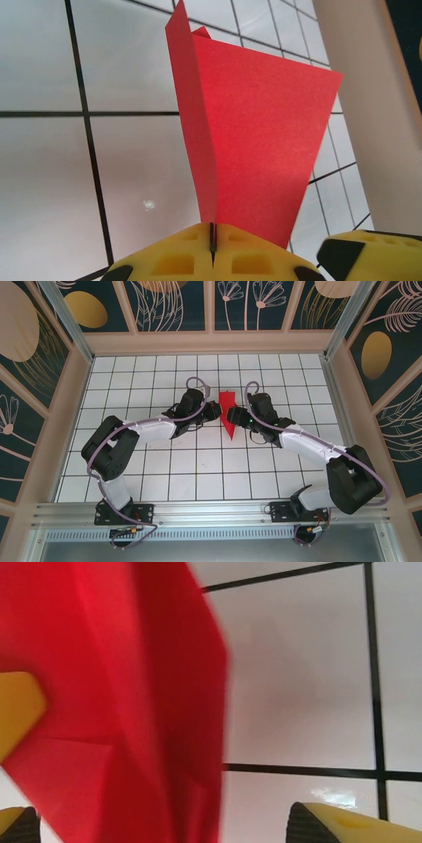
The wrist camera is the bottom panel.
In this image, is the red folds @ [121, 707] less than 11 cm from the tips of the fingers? Yes
